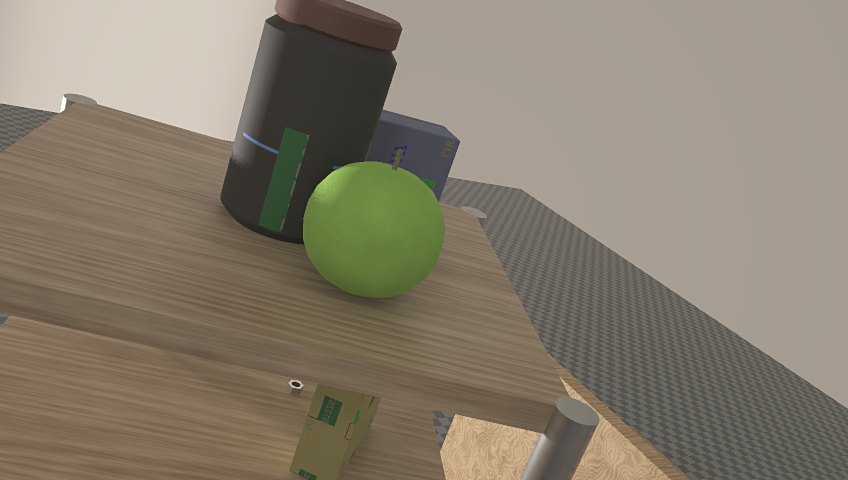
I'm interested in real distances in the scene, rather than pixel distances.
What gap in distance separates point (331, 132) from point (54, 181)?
142 millimetres

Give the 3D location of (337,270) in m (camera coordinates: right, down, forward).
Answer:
(-0.040, 0.014, 0.354)

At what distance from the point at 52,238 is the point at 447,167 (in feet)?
0.829

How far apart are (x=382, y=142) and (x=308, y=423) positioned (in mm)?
178

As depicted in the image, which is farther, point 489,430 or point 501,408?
point 489,430

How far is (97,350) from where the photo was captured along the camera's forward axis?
49.3 centimetres

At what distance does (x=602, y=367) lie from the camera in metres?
3.745

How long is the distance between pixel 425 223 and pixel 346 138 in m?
0.072

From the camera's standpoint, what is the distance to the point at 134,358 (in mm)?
499

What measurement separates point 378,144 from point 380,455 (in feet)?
0.653

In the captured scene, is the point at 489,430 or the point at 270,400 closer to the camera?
the point at 270,400

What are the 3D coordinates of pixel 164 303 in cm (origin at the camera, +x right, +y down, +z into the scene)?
(-10.6, 2.6, 31.2)

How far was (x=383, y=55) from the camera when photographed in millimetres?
391

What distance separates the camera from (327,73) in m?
0.375

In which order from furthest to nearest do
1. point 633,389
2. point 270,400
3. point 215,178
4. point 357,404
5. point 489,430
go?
point 633,389 → point 489,430 → point 270,400 → point 215,178 → point 357,404

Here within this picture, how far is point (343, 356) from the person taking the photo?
320 millimetres

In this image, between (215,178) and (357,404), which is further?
(215,178)

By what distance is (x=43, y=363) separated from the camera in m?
0.464

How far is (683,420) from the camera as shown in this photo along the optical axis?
349.6 centimetres

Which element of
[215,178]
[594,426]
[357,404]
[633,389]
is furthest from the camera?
[633,389]

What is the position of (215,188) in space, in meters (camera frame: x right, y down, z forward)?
(-0.123, -0.030, 0.452)

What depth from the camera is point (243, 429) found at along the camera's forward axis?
469 mm

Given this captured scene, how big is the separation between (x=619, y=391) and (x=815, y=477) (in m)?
0.920
